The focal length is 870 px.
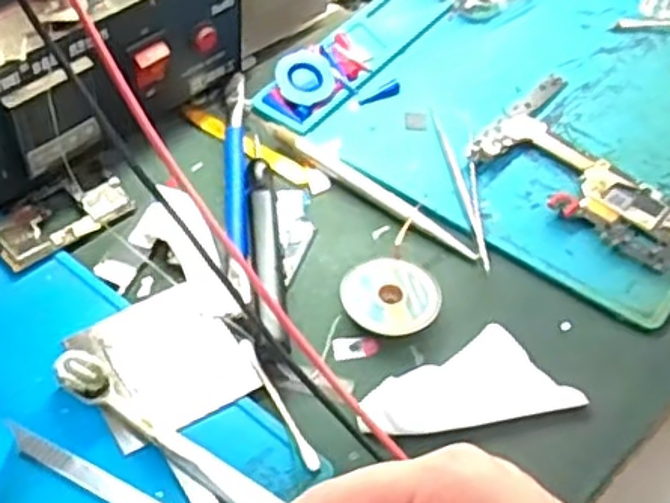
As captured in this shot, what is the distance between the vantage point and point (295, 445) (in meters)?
0.364

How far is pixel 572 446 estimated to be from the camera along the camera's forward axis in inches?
15.14

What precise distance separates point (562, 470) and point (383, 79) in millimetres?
246

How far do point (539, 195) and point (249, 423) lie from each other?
20.1cm

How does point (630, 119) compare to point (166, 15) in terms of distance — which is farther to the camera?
point (630, 119)

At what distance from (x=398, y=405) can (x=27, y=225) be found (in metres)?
0.203

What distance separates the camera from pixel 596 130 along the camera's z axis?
506 millimetres

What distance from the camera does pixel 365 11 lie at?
55.7cm

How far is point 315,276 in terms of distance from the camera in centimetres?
42.7

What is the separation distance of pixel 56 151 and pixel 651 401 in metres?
0.300

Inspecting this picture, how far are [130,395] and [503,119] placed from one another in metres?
0.261

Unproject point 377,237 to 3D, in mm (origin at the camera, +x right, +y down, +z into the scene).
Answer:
(21, -7, 448)

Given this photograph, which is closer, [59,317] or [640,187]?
[59,317]

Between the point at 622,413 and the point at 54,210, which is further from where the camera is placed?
the point at 54,210

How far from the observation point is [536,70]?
1.769ft

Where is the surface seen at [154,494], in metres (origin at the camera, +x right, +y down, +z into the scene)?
(-0.073, 0.098, 0.346)

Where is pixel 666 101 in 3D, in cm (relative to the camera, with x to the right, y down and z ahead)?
(19.3, -8.7, 52.7)

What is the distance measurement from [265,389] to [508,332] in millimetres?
116

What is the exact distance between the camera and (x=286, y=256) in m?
0.429

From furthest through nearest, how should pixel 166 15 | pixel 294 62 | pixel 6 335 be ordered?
pixel 294 62, pixel 166 15, pixel 6 335

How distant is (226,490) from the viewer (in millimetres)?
340

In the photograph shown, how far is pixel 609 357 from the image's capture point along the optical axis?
408 mm

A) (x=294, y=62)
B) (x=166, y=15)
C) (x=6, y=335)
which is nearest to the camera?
(x=6, y=335)
